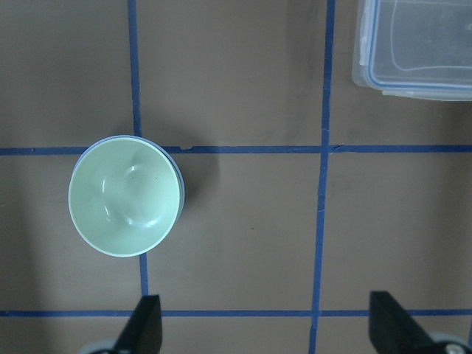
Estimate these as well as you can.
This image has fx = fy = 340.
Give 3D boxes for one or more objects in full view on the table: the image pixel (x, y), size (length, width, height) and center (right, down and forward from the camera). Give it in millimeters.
1. light green bowl: [126, 193], [139, 129, 62], [-130, 18, 426] mm

